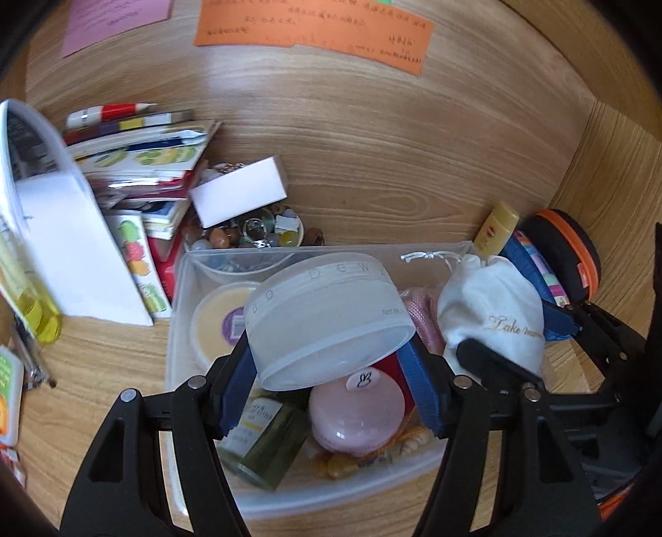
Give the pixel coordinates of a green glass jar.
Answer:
(264,442)

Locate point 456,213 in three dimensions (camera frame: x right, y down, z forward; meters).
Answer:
(0.169, -0.073, 0.310)

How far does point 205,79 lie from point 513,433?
0.962ft

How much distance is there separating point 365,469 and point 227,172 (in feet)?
0.745

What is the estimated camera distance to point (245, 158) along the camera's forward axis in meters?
0.221

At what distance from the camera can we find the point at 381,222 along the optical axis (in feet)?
0.989

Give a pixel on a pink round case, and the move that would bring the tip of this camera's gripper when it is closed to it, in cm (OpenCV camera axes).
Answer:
(356, 413), offset (1.4, 4.7, -0.6)

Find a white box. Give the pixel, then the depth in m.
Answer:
(240, 191), 0.172 m

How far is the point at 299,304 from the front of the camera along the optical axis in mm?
80

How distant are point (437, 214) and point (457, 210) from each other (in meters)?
0.031

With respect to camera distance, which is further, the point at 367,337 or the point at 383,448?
the point at 383,448

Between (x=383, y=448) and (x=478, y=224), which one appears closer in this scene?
(x=383, y=448)

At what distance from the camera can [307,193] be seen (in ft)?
0.854

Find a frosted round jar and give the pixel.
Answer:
(327, 317)

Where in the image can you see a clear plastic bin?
(182, 289)

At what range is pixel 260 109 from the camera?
19.1 centimetres

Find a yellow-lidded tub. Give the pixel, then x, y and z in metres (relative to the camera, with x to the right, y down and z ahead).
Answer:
(219, 317), at (-0.065, 0.030, 0.137)

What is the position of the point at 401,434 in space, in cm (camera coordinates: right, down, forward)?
(5.1, 12.1, 15.0)

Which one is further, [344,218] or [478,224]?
[478,224]

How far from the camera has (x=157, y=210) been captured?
0.141 m

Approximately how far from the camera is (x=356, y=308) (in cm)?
7.9

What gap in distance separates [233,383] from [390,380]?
109mm

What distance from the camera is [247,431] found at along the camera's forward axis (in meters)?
0.109
